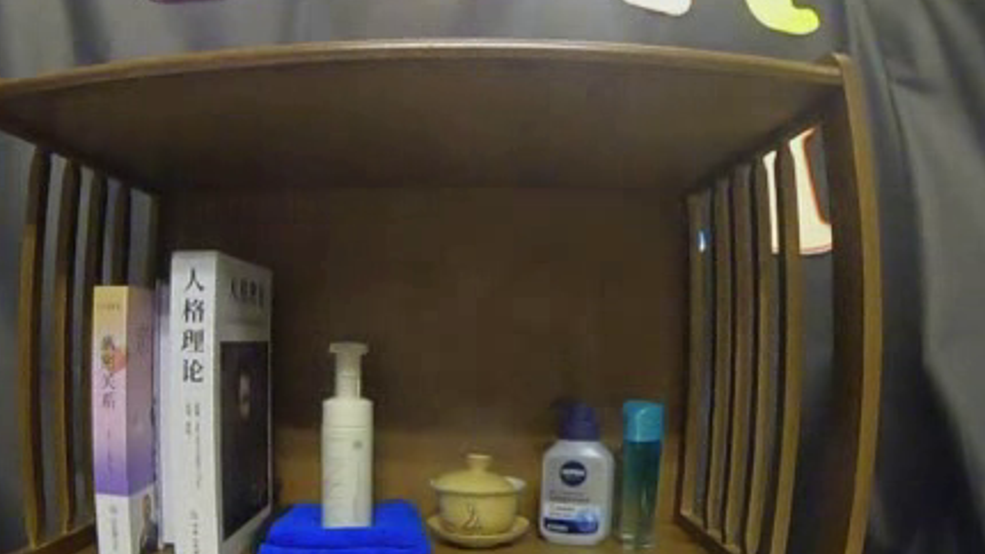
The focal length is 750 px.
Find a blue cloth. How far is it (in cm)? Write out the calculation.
Location: (296, 543)
Edges: (263, 538), (426, 530)
Apparent size = sqrt((426 - 263)^2 + (538 - 530)^2) = 163 px
Actual size: about 12.6 cm
Distance = focal length * actual size / apparent size = 750 * 12.6 / 163 = 58.0 cm
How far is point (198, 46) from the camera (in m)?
1.04
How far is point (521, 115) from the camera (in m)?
0.47
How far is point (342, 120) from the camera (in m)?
0.49
